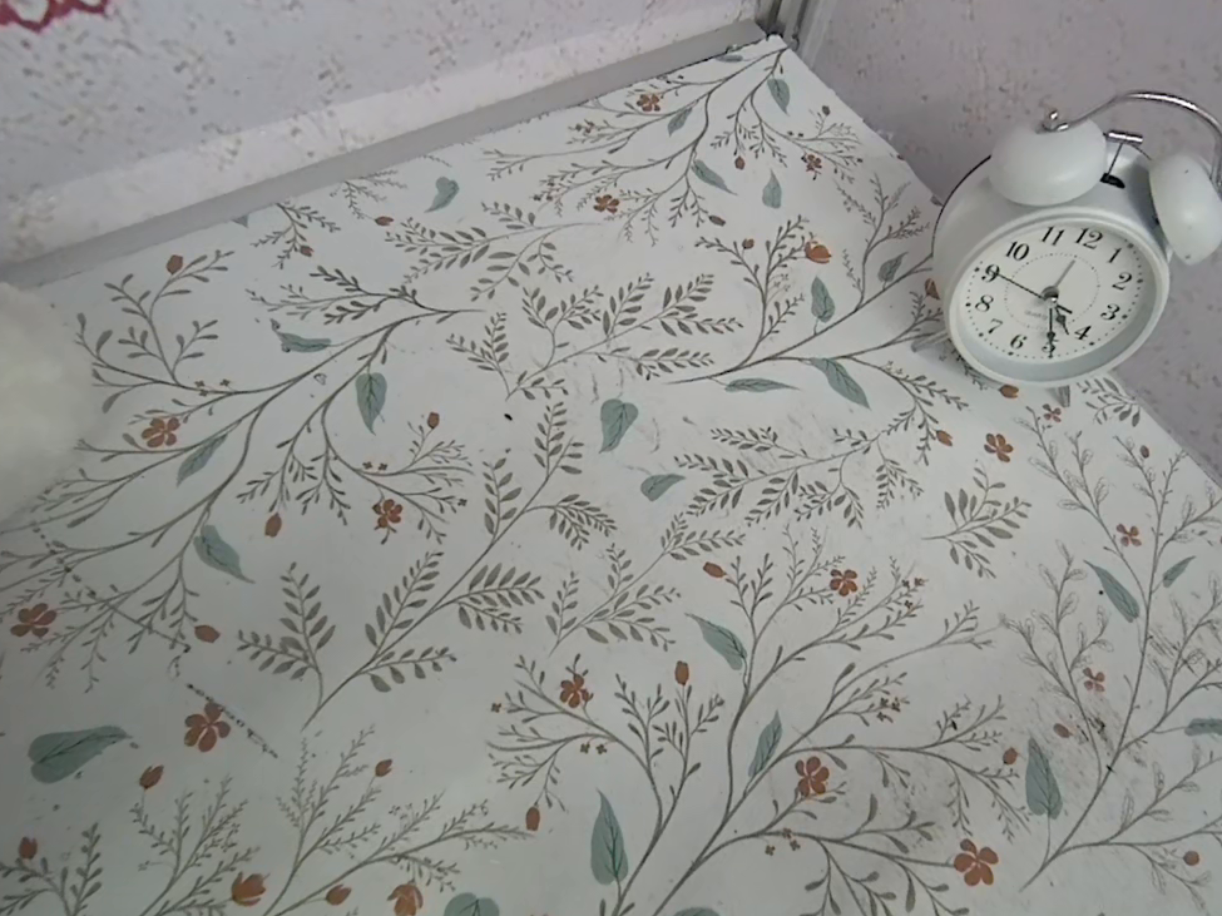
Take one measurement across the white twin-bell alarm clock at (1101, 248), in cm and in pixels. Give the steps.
True span ≈ 10.8 cm
Edges: (987, 159), (1166, 299)
Span in the image = √((1166 − 987)² + (299 − 159)²) = 227 px
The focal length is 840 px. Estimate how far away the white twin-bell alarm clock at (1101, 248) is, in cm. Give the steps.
Distance = focal length × true span / span in the image = 840 × 10.8 / 227 = 40.0 cm
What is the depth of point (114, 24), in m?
0.381
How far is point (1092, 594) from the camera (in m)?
0.414
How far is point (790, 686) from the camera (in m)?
0.365
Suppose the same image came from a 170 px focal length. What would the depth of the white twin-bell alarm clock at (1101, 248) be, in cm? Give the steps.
Distance = focal length × true span / span in the image = 170 × 10.8 / 227 = 8.1 cm
